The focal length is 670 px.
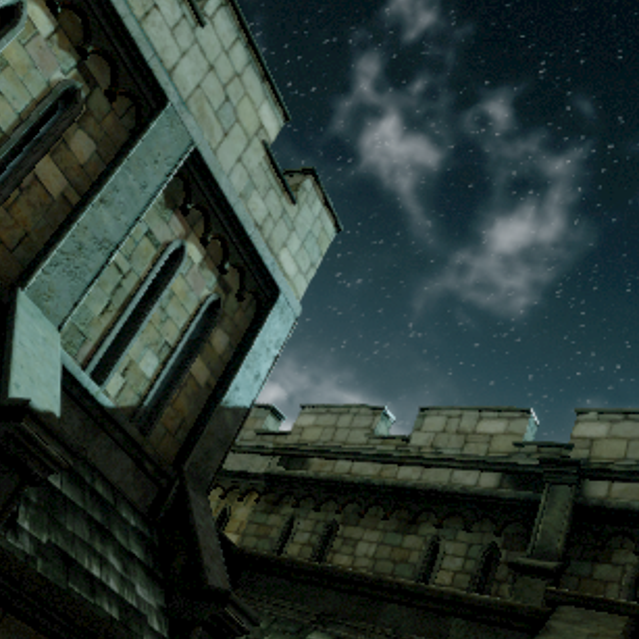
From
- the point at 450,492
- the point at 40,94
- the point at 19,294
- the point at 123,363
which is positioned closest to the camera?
the point at 19,294

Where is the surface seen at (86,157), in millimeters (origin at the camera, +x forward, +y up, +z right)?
(7892, 1841, -2735)

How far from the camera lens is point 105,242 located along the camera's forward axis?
769 cm

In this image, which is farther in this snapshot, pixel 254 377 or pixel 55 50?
pixel 254 377

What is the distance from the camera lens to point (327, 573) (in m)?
8.67

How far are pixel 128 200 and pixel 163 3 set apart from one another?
2569mm

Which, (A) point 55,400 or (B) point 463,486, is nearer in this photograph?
(A) point 55,400

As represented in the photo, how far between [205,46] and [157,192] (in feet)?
7.44

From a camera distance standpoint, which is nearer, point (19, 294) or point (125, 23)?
point (19, 294)

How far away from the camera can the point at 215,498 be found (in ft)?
50.4

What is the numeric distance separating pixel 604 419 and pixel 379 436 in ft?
13.6

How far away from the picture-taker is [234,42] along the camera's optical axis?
10047mm

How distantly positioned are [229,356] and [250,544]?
5.88 m

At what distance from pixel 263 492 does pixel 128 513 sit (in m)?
7.57

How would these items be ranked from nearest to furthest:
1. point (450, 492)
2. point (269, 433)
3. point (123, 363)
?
1. point (123, 363)
2. point (450, 492)
3. point (269, 433)

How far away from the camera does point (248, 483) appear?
15181 millimetres

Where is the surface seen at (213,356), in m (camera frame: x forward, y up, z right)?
(9.53, -0.56, -1.55)

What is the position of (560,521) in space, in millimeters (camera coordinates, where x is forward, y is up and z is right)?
(11360, -3397, 3928)

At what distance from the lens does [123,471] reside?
7866 millimetres

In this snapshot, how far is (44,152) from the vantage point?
7343 millimetres

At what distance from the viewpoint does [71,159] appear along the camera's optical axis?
25.3 ft

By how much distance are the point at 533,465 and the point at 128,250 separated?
8.11m

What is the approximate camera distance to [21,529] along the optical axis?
5.23 meters
